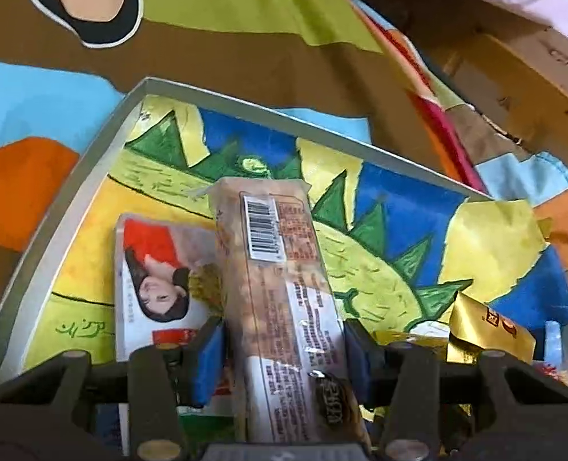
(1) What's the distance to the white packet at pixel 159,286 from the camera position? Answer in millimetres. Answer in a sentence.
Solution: Relative to the camera, the white packet at pixel 159,286 sits at a depth of 197 millimetres.
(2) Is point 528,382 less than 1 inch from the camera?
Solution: no
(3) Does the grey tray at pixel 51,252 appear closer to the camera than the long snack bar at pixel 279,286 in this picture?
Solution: no
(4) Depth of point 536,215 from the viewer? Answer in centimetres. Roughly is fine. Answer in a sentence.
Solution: The camera is separated from point 536,215 by 34 centimetres.
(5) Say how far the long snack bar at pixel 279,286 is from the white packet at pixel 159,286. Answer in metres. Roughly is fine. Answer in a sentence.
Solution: The estimated distance from the white packet at pixel 159,286 to the long snack bar at pixel 279,286 is 0.08 metres.
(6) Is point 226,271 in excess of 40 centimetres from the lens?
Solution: no
